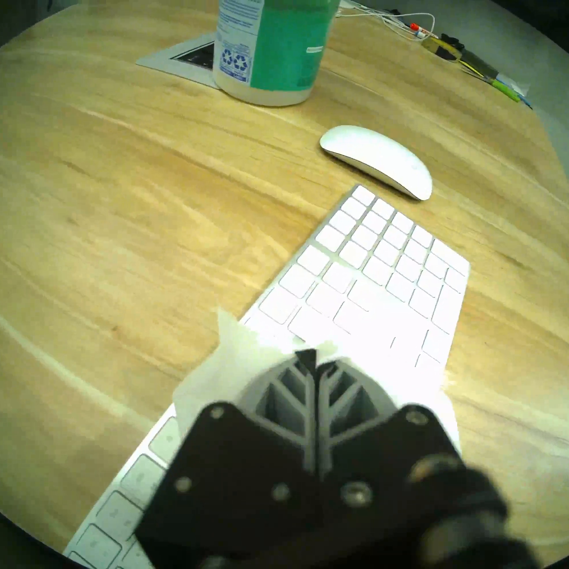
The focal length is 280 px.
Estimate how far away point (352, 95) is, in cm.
32.8
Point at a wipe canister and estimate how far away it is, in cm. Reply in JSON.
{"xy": [275, 52], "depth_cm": 21.5}
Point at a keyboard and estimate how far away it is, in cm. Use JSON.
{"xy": [381, 273], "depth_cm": 18.4}
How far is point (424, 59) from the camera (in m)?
0.544
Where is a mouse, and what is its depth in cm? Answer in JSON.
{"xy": [379, 159], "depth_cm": 23.5}
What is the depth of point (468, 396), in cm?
16.4
